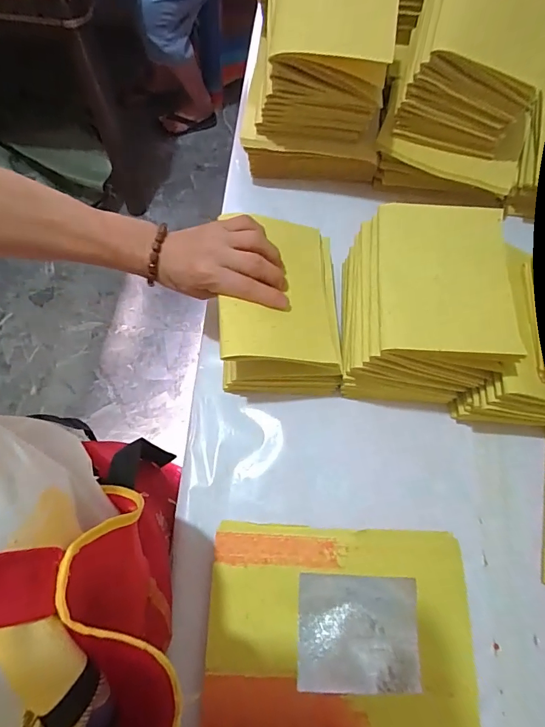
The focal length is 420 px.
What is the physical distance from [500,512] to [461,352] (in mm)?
192

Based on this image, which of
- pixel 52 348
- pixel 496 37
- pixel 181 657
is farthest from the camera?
pixel 52 348

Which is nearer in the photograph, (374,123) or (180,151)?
(374,123)

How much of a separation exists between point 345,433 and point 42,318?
1.368 m

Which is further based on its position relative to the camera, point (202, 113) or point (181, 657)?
point (202, 113)

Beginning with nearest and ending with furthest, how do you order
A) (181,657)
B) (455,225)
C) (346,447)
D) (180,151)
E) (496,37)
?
(181,657), (455,225), (346,447), (496,37), (180,151)

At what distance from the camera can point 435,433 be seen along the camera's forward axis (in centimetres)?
44.2

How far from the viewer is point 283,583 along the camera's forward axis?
36.6 cm

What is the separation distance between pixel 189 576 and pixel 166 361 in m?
1.103

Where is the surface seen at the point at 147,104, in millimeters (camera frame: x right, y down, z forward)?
(-534, -1102, 1790)

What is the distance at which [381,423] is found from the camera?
442mm

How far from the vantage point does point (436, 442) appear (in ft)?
1.444

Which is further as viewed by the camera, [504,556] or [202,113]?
[202,113]

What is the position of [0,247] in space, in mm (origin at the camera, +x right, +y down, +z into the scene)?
(-221, -94, 341)

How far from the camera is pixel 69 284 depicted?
4.929 feet

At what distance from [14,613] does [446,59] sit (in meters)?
0.525

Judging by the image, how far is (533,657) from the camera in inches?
14.87

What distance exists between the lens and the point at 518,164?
1.623 feet

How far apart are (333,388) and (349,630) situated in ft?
0.717

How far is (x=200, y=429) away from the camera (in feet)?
1.439

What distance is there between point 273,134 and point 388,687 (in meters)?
0.564

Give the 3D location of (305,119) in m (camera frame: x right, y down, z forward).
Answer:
(0.037, -0.272, 0.467)

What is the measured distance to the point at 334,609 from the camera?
366mm
